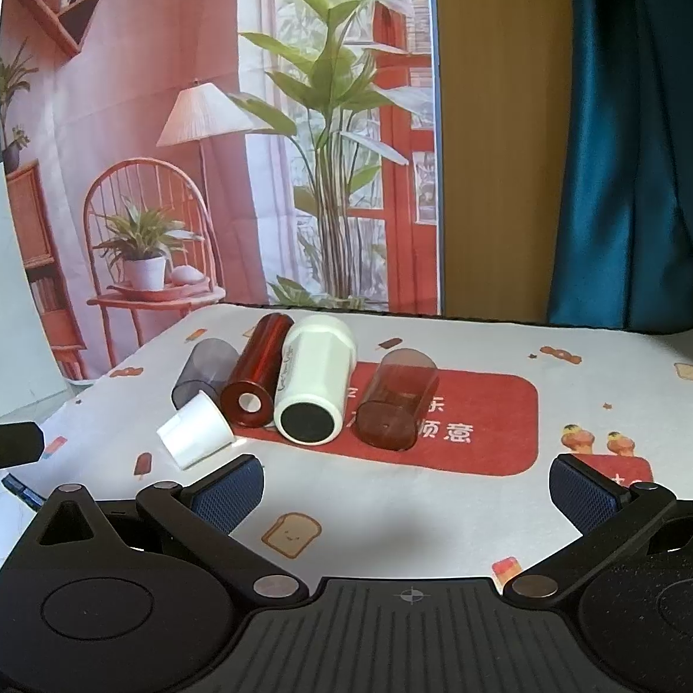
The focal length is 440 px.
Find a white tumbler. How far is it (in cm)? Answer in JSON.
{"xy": [320, 353], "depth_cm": 45.5}
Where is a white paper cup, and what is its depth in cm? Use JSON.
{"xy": [196, 432], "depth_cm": 39.5}
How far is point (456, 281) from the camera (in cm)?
86.4
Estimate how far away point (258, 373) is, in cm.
46.7
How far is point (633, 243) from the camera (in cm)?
54.3
